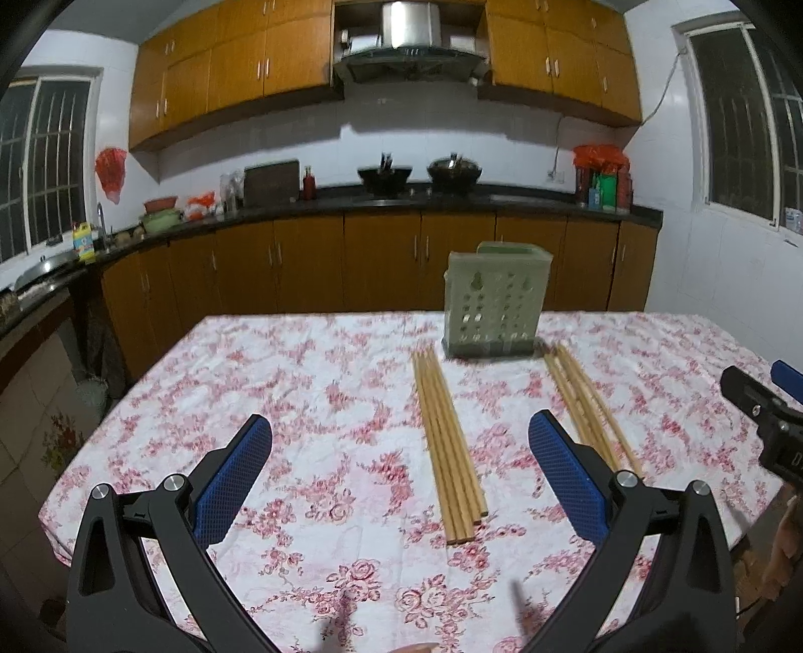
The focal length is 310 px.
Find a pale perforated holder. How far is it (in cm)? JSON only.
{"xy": [495, 287], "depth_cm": 37.1}
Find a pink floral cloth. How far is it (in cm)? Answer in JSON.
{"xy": [332, 552], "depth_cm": 17.6}
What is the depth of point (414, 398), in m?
0.343
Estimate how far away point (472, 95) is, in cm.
161.8
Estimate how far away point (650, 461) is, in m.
0.217
